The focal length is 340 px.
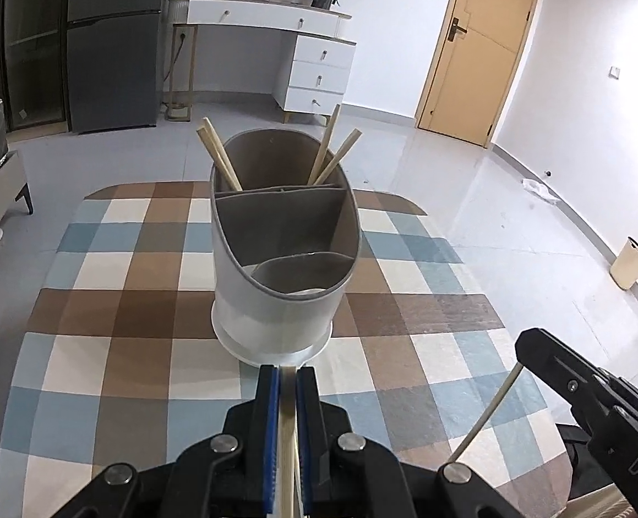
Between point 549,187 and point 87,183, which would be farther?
point 549,187

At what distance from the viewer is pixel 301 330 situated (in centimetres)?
25.7

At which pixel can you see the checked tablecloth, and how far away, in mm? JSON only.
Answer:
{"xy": [109, 337], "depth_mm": 274}

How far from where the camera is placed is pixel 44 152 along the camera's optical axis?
3.977ft

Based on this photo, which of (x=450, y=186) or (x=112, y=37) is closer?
(x=112, y=37)

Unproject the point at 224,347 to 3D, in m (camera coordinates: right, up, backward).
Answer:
(-0.084, -0.078, -0.288)

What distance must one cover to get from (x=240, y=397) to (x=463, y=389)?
23.4 cm

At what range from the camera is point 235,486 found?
0.193 feet

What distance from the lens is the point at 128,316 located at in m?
0.299

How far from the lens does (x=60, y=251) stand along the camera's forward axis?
1.108 ft

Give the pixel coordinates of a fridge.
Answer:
(109, 25)

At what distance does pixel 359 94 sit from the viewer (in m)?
2.334

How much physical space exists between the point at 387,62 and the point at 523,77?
1.429 meters

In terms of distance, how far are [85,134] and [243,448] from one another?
193.8cm

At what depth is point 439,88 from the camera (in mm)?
2427

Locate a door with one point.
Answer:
(478,31)

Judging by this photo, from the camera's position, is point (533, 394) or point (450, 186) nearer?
point (533, 394)

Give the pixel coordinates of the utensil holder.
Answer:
[282, 249]

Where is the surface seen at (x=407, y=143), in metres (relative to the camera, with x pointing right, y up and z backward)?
(0.604, 0.787, -2.163)

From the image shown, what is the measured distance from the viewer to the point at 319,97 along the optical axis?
1.813m

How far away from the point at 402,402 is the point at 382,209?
355 mm
